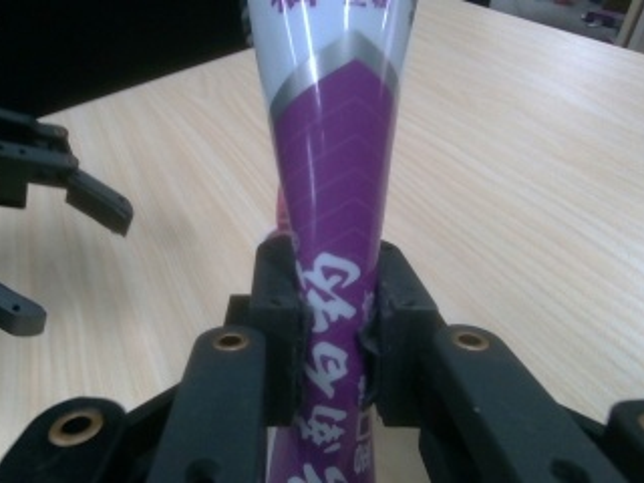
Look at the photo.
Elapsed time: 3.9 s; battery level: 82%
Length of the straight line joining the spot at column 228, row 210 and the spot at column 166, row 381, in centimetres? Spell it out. thirteen centimetres
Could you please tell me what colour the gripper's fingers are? The gripper's fingers are black.
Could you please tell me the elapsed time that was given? The elapsed time given is 3.9 s.
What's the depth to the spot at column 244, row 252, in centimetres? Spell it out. twenty-eight centimetres
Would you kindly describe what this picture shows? A black robotic gripper is holding a purple and white tube with white lettering above a light wood-grain tabletop, with part of another black gripper visible at the left.
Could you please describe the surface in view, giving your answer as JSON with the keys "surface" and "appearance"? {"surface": "tabletop", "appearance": "light wood grain"}
